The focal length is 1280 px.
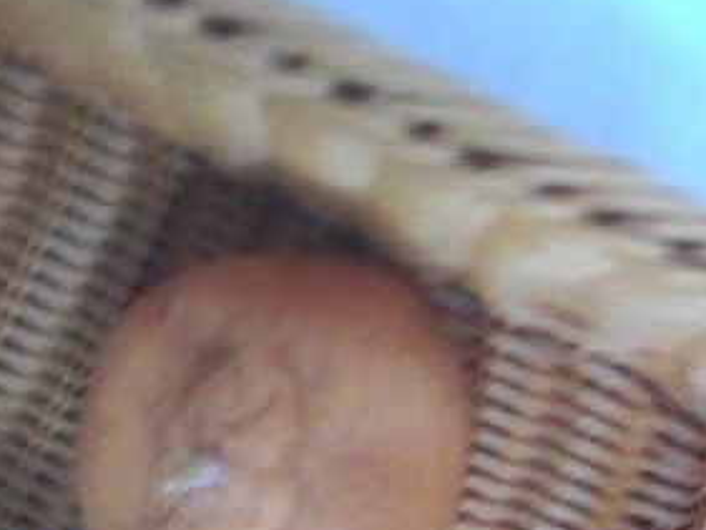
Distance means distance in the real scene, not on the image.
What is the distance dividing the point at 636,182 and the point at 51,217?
145mm

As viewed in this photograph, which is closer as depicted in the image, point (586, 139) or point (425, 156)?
point (425, 156)

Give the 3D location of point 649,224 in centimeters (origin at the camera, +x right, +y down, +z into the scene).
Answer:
(4.9, -0.7, 21.0)

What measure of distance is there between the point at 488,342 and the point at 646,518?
2.17 inches

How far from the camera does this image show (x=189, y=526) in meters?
0.239

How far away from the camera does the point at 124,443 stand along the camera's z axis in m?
0.254

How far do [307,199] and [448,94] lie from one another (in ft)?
0.252

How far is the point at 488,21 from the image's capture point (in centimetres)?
29.9

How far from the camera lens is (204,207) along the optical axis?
0.297m

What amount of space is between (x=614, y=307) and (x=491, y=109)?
0.060 meters

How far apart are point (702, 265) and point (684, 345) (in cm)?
4.9

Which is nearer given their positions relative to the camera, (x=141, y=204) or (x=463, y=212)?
(x=463, y=212)

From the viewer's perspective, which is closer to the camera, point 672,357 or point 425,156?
point 425,156

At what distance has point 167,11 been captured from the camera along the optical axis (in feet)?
0.707

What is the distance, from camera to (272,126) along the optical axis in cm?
23.9

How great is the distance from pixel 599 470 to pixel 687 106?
8.7 centimetres

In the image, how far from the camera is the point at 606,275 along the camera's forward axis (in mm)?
230

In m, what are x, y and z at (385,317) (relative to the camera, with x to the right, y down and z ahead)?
(0.007, 0.011, 0.260)

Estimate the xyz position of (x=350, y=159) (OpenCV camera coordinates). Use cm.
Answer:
(0.0, -1.9, 23.7)

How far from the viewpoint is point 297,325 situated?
24.9 cm

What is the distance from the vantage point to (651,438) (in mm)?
293
